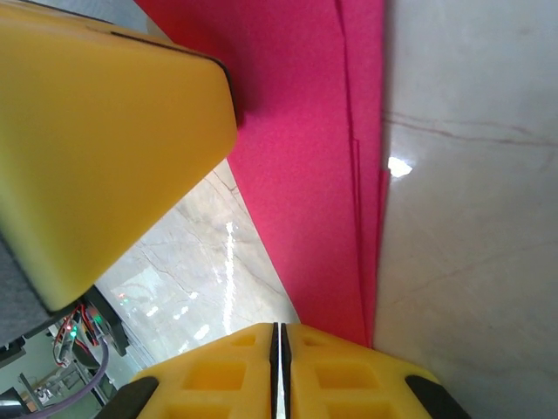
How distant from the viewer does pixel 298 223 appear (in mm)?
71

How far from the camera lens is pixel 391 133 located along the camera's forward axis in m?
0.05

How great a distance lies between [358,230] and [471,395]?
0.04 m

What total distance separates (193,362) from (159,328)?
163 mm

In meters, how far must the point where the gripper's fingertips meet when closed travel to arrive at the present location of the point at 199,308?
0.06

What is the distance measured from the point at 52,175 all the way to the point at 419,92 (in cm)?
4.6

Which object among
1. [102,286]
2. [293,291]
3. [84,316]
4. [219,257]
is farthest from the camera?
[84,316]

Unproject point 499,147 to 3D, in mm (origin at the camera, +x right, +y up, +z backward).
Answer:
(27, 8, -41)

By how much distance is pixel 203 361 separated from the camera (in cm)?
6.9

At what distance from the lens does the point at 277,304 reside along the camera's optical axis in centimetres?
9.5

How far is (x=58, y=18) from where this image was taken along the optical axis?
48 mm

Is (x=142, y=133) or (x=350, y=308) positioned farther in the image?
(x=350, y=308)

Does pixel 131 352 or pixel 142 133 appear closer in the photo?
pixel 142 133

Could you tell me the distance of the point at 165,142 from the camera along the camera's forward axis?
4.9 cm

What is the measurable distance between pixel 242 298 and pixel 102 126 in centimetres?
7.8

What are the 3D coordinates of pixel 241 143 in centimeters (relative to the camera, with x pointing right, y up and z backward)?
(-0.7, 1.4, -7.2)

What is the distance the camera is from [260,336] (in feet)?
0.26

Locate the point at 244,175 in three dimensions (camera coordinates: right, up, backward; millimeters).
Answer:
(-7, 8, -77)

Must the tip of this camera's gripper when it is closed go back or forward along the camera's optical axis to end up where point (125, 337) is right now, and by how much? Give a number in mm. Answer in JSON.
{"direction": "forward", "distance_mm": 239}

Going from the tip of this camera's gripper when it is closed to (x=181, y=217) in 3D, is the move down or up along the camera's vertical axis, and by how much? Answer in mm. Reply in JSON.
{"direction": "up", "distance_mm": 33}

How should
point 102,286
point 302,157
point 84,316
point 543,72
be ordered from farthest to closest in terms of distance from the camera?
point 84,316
point 102,286
point 302,157
point 543,72

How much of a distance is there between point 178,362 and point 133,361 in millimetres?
359

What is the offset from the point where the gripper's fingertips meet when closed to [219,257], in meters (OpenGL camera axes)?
(-0.019, 0.021, -0.015)

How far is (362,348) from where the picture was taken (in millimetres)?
73

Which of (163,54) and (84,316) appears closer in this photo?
(163,54)

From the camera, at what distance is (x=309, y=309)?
83 mm

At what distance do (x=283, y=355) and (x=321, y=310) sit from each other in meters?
0.01
